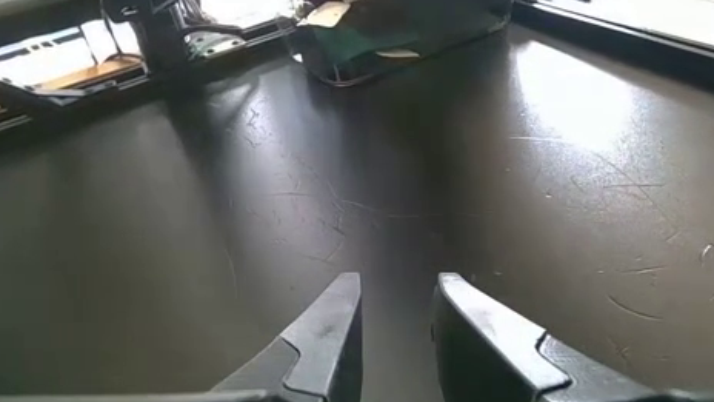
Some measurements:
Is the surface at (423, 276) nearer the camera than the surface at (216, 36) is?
Yes.
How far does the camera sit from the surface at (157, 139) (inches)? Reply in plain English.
Measured from the camera, the surface at (157, 139) is 18.6 inches away.
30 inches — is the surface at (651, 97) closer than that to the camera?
Yes.
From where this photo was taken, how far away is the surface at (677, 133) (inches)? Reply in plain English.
Relative to the camera, the surface at (677, 133) sits at a depth of 14.1 inches.
